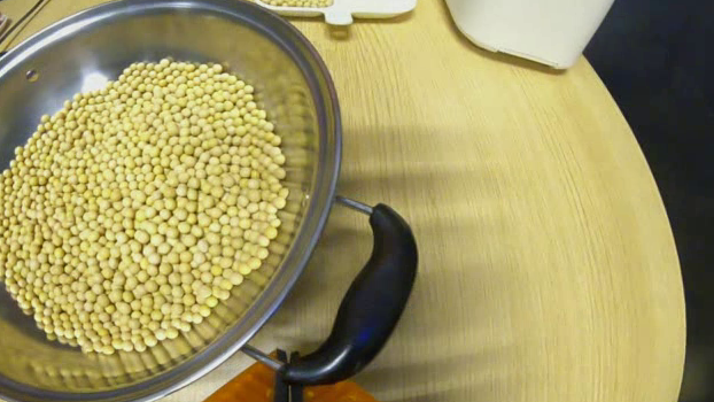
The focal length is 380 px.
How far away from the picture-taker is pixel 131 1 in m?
0.19

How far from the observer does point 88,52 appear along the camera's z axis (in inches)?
7.96

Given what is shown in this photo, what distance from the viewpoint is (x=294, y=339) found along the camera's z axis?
0.557 feet

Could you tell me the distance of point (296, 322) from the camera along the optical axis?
174 millimetres

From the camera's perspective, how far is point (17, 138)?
0.611ft

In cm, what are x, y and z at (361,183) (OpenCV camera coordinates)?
(0.3, -1.2, 21.9)

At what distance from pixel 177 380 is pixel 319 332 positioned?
8.4 centimetres

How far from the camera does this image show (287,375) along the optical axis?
110 millimetres

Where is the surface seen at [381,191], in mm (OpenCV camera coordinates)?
(15, -7, 218)

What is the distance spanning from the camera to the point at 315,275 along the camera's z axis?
0.19 meters

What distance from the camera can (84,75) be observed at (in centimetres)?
20.8

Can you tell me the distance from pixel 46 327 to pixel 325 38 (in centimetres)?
30.0

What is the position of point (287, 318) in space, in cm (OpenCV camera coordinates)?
(-3.2, 6.5, 17.5)

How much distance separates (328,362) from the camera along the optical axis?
112mm
